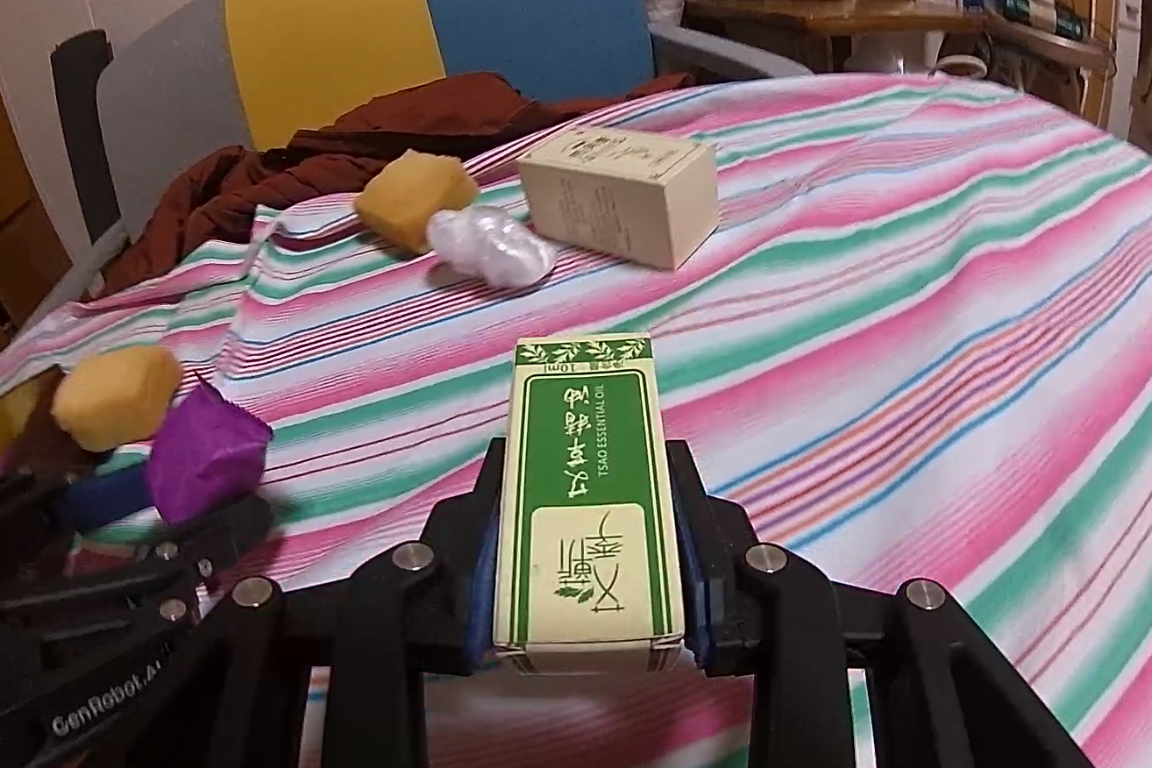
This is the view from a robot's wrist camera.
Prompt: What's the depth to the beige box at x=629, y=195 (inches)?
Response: 9.8 inches

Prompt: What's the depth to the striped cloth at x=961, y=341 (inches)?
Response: 7.0 inches

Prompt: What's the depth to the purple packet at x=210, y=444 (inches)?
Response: 5.2 inches

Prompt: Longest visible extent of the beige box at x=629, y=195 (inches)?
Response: 4.2 inches

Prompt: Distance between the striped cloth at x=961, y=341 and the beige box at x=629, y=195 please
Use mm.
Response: 163 millimeters

